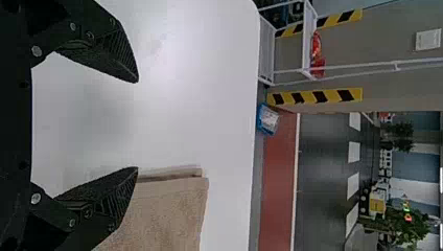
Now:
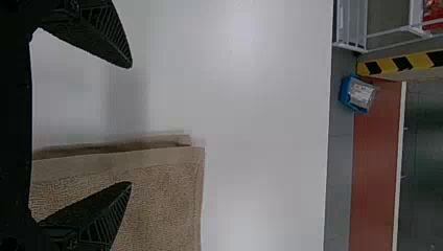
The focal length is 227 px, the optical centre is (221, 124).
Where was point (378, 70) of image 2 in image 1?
[282, 101]
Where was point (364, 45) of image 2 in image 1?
[271, 79]
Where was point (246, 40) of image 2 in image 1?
[200, 45]
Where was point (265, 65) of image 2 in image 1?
[213, 69]
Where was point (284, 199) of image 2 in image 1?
[222, 184]
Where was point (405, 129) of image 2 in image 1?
[299, 151]
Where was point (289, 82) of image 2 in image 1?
[229, 86]
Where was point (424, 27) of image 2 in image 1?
[311, 72]
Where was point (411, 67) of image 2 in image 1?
[303, 101]
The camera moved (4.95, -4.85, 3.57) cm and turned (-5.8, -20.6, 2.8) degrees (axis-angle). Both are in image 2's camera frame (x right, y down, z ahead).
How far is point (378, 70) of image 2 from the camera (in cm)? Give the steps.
Same point in image 1: (282, 101)
Lens distortion: small
Corrected for the turn = (282, 101) rotated by (5.8, 20.6, -2.8) degrees = (384, 65)
Shift in x = 384 - 378 = 6 px, too small to triangulate
Estimated depth: about 171.0 cm
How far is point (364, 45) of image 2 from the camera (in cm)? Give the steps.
Same point in image 1: (271, 79)
Lens distortion: small
Corrected for the turn = (271, 79) rotated by (5.8, 20.6, -2.8) degrees = (368, 39)
Shift in y = 39 - 45 = -6 px, too small to triangulate
Estimated depth: about 170.8 cm
